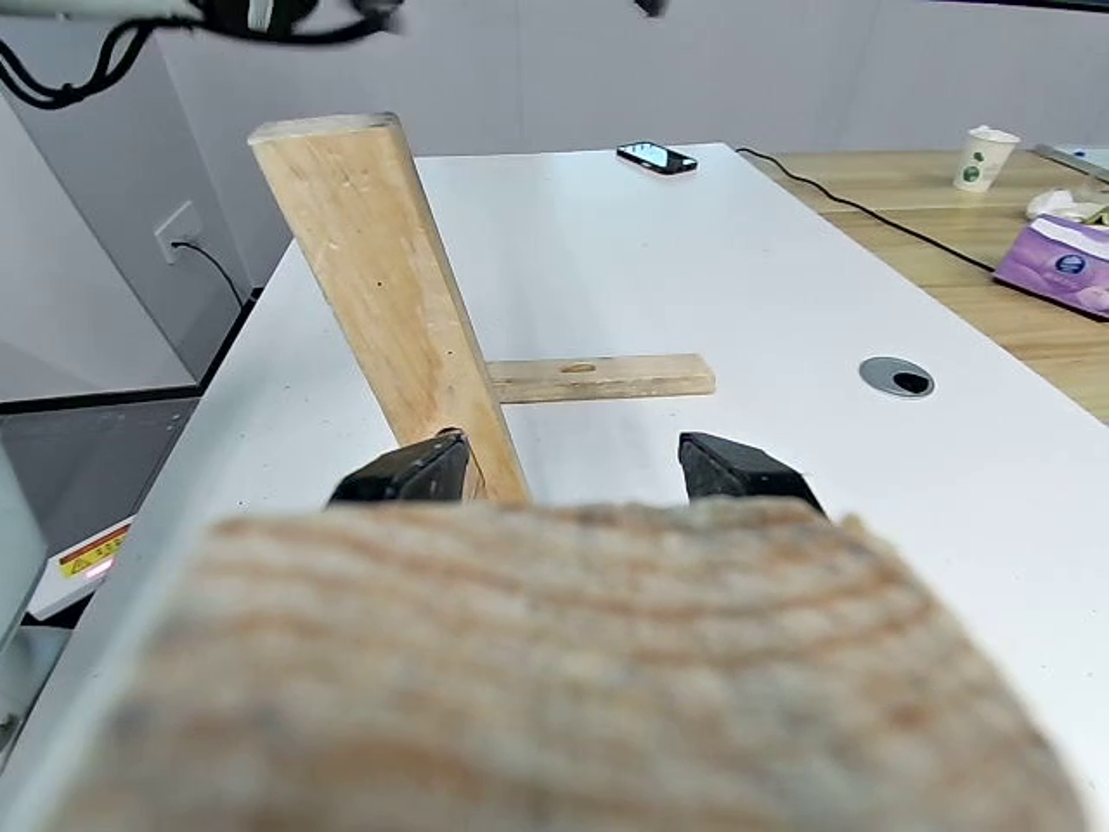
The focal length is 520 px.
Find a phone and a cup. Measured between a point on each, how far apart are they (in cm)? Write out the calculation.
Phone: pixel (659, 160), depth ≈ 91.6 cm
Cup: pixel (979, 156), depth ≈ 87.7 cm
Gap in the image plane ≈ 53.3 cm
Depth gap = 91.6 - 87.7 = 3.9 cm
Total distance = √(gap in the image plane² + depth gap²) = √(53.3² + 3.9²) = 53.4 cm
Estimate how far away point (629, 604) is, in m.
0.064
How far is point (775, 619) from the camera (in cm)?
6.2
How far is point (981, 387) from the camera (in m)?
0.451
